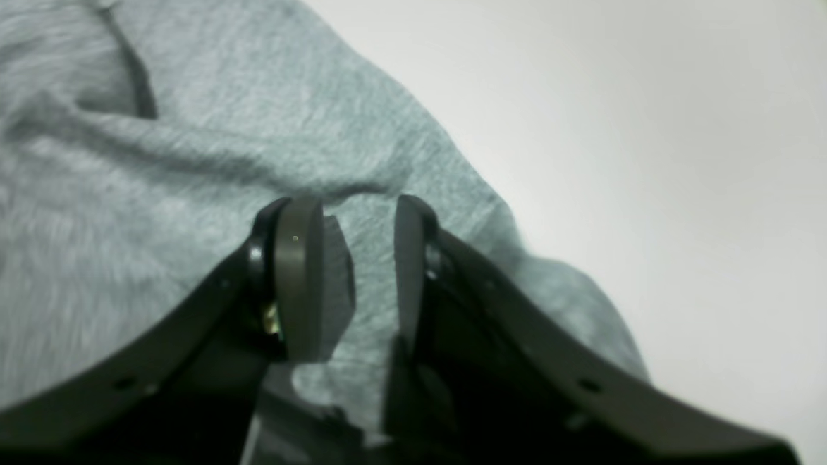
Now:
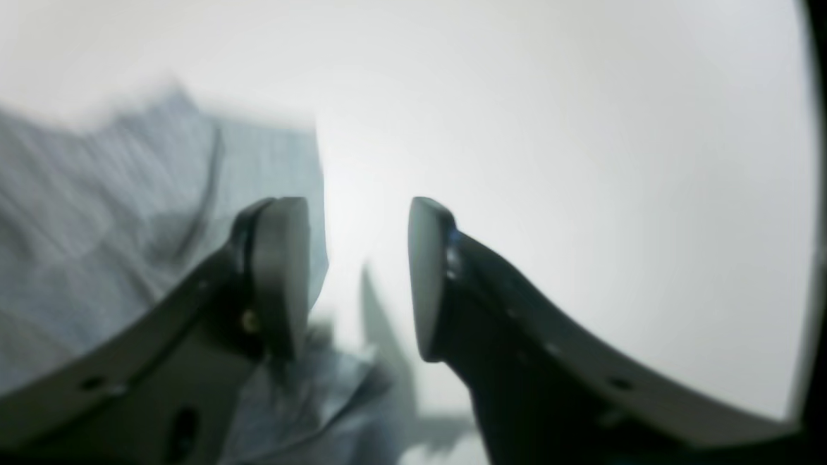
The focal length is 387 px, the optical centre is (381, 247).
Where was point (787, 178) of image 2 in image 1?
out of view
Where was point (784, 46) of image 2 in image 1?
out of view
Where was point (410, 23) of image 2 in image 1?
out of view
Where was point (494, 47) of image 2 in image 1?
out of view
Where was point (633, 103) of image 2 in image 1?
out of view
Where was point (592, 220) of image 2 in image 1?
out of view
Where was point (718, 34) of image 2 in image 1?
out of view
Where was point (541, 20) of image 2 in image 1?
out of view
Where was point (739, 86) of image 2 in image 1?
out of view
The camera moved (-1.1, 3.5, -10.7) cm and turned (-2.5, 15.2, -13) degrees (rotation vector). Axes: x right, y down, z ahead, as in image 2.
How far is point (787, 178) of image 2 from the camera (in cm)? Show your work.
Same point in image 1: out of view, so can't triangulate
Depth by eye ~ 24.9 cm
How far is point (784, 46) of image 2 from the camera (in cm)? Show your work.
Same point in image 1: out of view, so can't triangulate
Depth by eye ~ 25.1 cm
